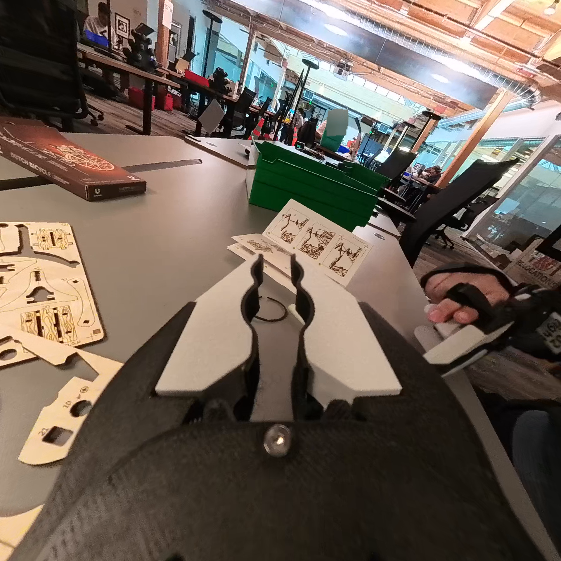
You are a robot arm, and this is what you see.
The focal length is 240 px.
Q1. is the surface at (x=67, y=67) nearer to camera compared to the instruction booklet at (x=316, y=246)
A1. nope

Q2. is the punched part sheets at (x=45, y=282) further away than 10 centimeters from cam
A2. yep

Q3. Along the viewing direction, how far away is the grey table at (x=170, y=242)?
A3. 29.2 centimeters

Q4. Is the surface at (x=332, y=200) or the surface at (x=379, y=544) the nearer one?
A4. the surface at (x=379, y=544)

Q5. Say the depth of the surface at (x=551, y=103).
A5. 441.5 centimeters

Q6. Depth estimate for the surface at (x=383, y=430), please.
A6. 5.5 centimeters

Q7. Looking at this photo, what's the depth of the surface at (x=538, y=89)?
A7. 410.4 centimeters

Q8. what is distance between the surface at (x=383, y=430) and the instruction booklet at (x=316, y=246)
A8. 34.7 centimeters

